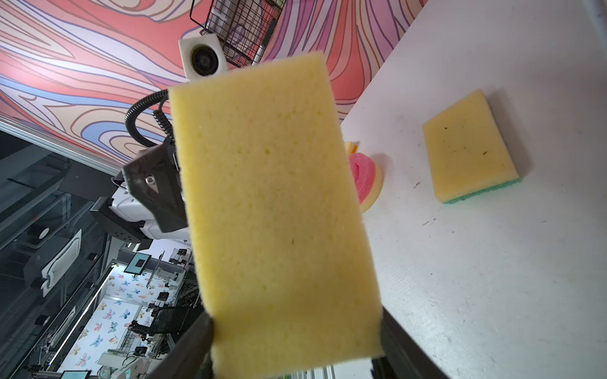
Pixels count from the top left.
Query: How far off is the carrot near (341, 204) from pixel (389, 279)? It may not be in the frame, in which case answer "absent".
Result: absent
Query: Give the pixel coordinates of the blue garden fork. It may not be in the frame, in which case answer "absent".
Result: absent
Query: does pixel (205, 28) sit closer to the lens than pixel (179, 348) does
Result: no
